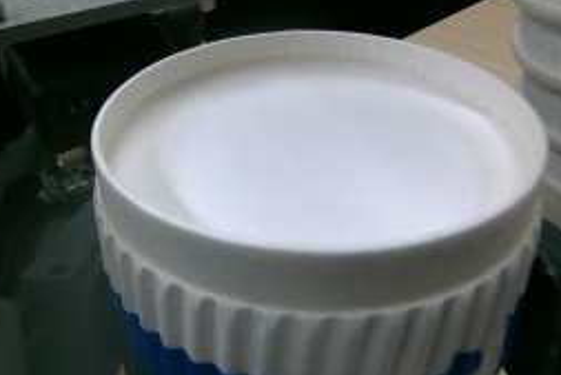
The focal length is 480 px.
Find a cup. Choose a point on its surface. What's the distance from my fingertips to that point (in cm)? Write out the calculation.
Where the fingertips would meet: pixel (294, 222), depth: about 11.2 cm
Cup: pixel (320, 158), depth: about 6.6 cm
Ahead = object depth - fingertip depth = 6.6 - 11.2 = -4.6 cm
Right of the fingertips: about 0.0 cm
Down from the fingertips: about -1.2 cm
Distance = sqrt(ahead^2 + right^2 + down^2) = sqrt((-4.6)^2 + 0.0^2 + (-1.2)^2) = 4.8 cm
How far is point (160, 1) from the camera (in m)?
0.13
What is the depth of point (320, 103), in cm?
7.5
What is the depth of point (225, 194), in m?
0.06
